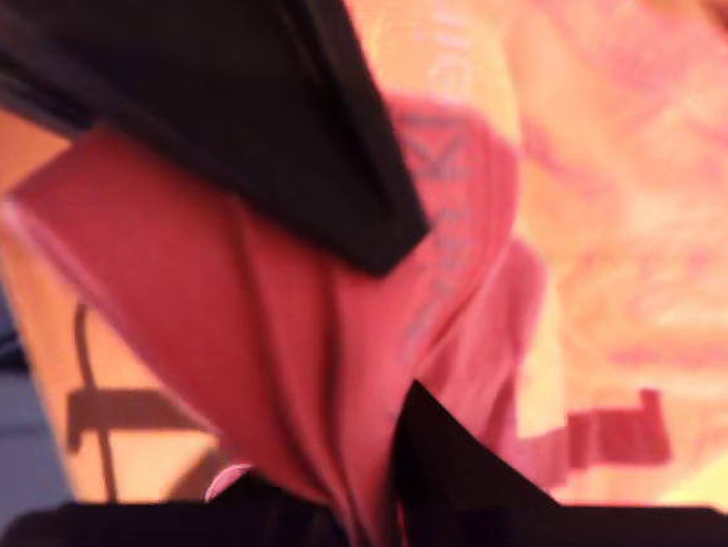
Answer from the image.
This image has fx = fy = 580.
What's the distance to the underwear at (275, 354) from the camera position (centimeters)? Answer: Approx. 7.9 centimeters.
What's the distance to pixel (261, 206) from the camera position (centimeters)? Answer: Approx. 7.2 centimeters.
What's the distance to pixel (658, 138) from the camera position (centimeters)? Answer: Approx. 19.8 centimeters.
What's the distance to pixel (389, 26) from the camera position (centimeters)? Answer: Approx. 18.9 centimeters.
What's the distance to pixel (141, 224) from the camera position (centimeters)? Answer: Approx. 7.5 centimeters.
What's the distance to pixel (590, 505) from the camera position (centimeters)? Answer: Approx. 5.7 centimeters.
